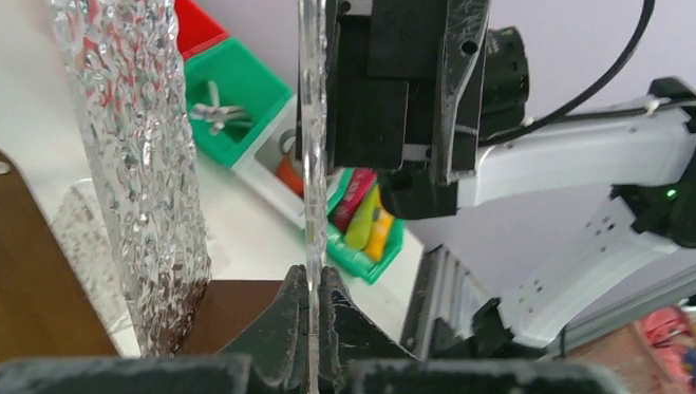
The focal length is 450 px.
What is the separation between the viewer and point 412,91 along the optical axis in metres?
0.26

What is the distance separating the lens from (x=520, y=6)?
2.371 ft

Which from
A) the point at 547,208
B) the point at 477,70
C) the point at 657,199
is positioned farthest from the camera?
the point at 547,208

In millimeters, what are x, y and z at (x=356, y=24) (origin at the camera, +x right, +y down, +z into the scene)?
(4, -94, 254)

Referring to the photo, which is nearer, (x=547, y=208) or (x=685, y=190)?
(x=685, y=190)

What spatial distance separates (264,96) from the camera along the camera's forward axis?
26.73 inches

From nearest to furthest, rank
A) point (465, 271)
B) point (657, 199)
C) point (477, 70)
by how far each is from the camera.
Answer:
point (477, 70) → point (657, 199) → point (465, 271)

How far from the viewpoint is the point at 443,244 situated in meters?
0.92

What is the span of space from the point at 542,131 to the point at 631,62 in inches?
18.35

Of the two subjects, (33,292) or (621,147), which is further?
(621,147)

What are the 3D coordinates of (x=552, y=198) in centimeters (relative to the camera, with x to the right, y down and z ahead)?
(36.2, 0.3, 82.6)

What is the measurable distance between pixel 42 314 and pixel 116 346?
0.06 m

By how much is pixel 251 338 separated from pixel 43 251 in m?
0.33

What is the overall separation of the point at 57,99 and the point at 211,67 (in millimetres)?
224

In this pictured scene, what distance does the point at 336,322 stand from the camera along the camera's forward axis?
93 millimetres

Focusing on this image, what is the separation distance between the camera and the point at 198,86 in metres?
0.63

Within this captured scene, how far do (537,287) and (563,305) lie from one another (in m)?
0.03

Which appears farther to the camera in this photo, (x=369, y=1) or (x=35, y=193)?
(x=35, y=193)

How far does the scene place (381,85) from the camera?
25.5 cm

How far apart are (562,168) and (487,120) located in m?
0.08

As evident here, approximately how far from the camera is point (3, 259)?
1.014 ft

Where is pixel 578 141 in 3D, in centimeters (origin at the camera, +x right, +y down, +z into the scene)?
(17.7, -4.3, 36.3)

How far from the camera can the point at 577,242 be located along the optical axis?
0.48 metres
